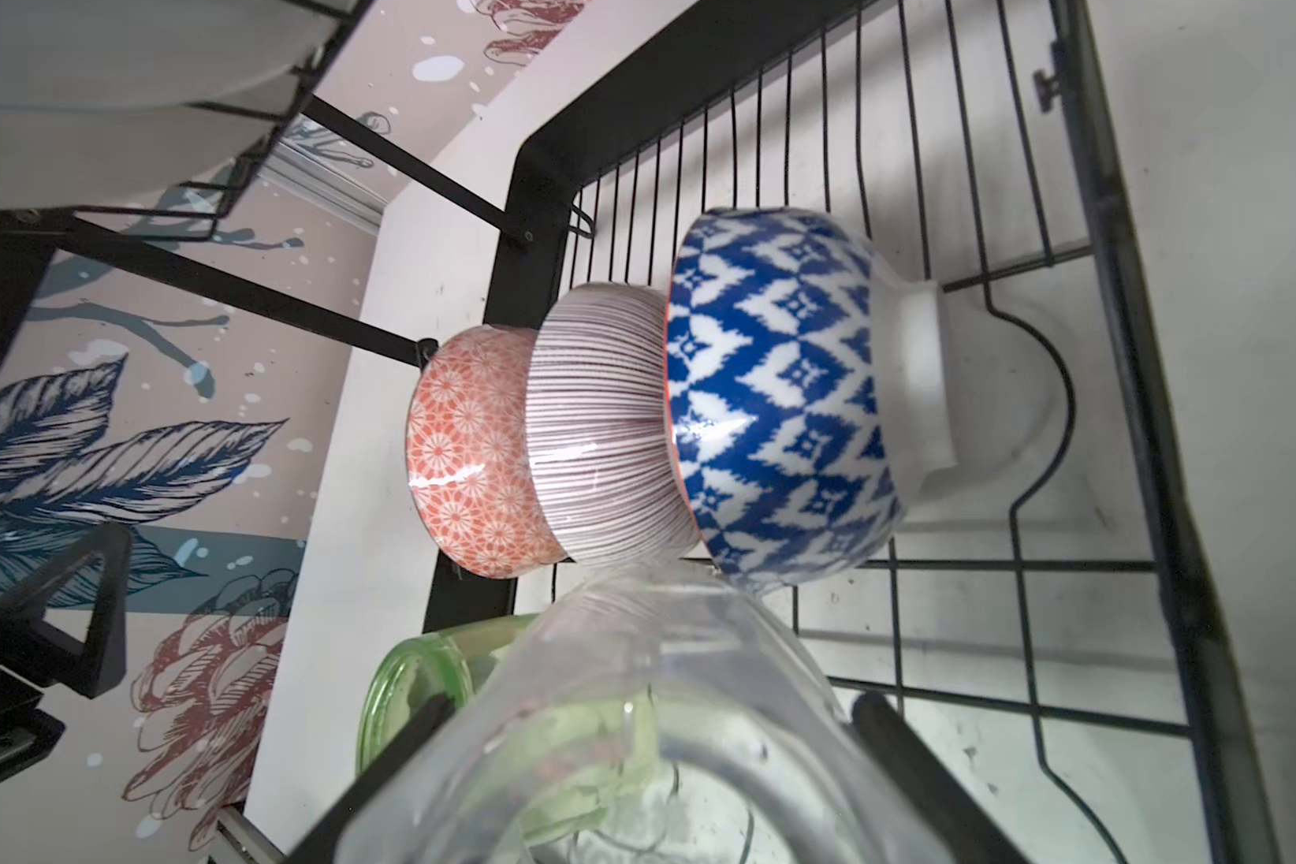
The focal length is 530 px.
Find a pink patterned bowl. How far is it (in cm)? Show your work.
Position in the image: (466, 434)
Edge pixels: (462, 333), (494, 577)
Apparent size = √((494 − 462)² + (577 − 333)²) = 246 px
Physical size ≈ 10.3 cm
Distance = focal length × physical size ÷ apparent size = 530 × 10.3 ÷ 246 = 22.2 cm
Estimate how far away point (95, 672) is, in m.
0.264
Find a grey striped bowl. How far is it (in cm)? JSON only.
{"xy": [619, 516], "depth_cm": 17.6}
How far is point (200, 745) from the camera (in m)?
0.577
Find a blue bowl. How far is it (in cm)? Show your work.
Position in the image: (771, 369)
Edge pixels: (668, 407), (873, 387)
Apparent size = √((873 − 668)² + (407 − 387)²) = 206 px
Physical size ≈ 4.9 cm
Distance = focal length × physical size ÷ apparent size = 530 × 4.9 ÷ 206 = 12.6 cm
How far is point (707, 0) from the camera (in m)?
0.251
